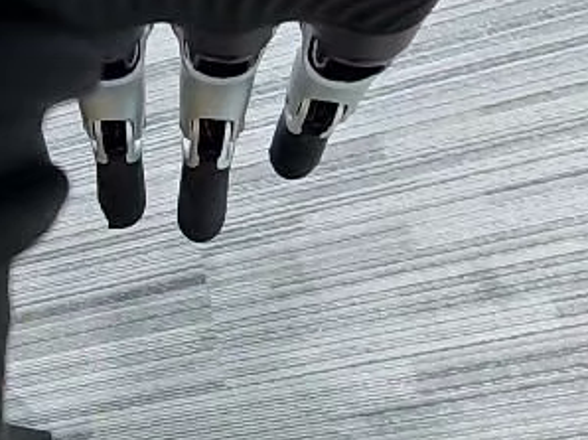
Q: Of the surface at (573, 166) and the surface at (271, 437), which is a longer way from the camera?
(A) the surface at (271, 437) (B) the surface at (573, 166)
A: B
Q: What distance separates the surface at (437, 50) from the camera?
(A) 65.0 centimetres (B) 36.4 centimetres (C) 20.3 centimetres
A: A
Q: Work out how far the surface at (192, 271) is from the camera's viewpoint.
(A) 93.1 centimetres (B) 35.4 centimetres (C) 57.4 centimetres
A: C
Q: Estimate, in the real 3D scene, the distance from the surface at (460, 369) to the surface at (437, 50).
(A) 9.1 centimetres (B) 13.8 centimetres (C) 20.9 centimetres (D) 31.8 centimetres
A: D
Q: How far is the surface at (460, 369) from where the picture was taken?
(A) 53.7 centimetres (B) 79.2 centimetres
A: A
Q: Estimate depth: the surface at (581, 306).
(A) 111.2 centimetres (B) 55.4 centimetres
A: B
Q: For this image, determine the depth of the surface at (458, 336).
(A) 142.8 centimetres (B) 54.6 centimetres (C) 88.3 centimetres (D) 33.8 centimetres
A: B
